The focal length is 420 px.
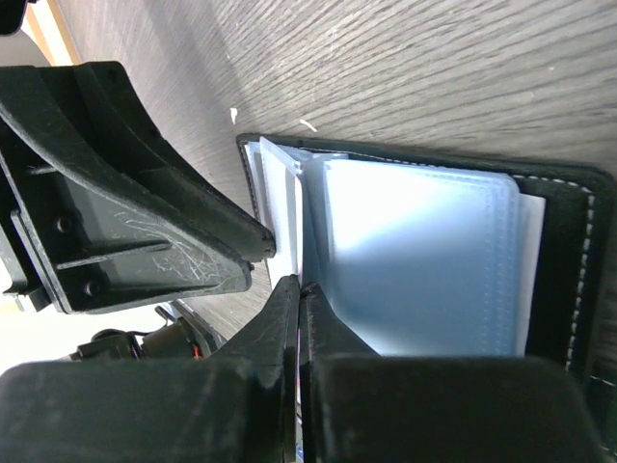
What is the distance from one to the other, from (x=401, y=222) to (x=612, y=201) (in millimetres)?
49

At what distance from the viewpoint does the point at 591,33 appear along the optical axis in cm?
6.6

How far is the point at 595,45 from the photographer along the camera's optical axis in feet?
0.216

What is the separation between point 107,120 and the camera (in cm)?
18.8

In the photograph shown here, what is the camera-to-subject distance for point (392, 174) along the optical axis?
109mm

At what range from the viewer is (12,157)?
0.503 feet

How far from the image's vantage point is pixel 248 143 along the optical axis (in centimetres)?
19.0

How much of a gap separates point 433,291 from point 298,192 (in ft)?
0.184

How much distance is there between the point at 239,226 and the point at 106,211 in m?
0.053

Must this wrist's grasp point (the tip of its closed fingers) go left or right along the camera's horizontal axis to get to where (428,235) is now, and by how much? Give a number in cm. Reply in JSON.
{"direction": "right", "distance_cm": 3.3}

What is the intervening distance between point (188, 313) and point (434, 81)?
0.541 m

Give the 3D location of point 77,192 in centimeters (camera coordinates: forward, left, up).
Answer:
(16.4, 9.1, 1.5)

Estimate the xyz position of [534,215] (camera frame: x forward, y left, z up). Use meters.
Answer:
(0.081, -0.044, 0.003)

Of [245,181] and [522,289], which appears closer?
[522,289]

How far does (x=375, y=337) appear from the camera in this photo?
0.138m

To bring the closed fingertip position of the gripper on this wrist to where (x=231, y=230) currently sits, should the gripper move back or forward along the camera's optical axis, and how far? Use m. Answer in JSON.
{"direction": "forward", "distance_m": 0.035}

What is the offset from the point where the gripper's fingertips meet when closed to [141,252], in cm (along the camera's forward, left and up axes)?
(1.6, 6.4, 1.2)

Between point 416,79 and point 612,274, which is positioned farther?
point 416,79

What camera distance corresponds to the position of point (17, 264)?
0.555 ft

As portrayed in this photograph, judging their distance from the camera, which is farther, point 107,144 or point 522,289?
point 107,144

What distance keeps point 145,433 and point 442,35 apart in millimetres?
91

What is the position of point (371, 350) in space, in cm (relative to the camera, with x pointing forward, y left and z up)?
(8.4, -1.3, -2.4)

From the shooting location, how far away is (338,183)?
0.420ft

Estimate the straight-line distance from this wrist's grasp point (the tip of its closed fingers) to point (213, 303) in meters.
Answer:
0.287

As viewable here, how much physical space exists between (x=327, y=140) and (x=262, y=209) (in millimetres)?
68

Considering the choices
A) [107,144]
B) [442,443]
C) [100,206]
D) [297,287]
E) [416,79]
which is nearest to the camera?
[442,443]

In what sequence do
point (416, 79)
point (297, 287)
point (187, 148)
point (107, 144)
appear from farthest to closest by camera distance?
point (187, 148), point (107, 144), point (297, 287), point (416, 79)
